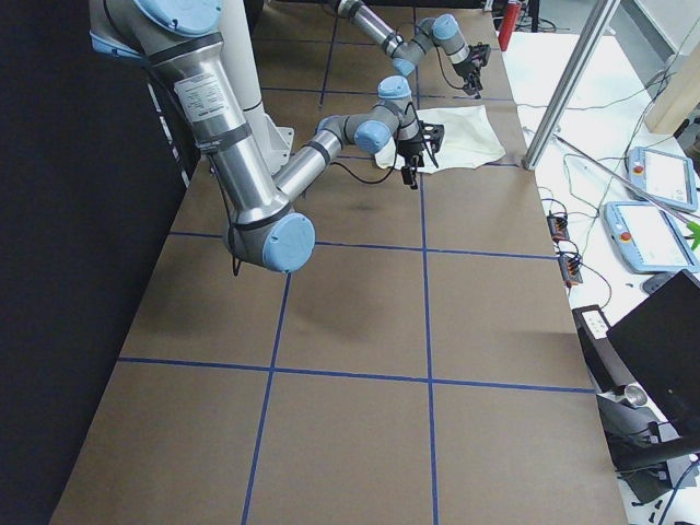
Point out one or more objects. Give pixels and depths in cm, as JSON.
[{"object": "wooden board", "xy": [679, 101], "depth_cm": 160.0}, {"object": "black monitor", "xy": [661, 337], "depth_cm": 86.0}, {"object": "aluminium frame post", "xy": [563, 94], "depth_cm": 119.0}, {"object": "red fire extinguisher", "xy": [511, 19], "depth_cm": 196.9}, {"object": "metal reacher grabber tool", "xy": [692, 234], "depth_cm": 132.8}, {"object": "metal cup", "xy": [637, 395], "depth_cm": 106.3}]
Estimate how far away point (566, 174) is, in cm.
157.4
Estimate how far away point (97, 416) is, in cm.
95.8
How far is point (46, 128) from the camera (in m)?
0.793
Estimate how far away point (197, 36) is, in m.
0.572
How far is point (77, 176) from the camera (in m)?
0.895
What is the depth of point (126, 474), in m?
0.888
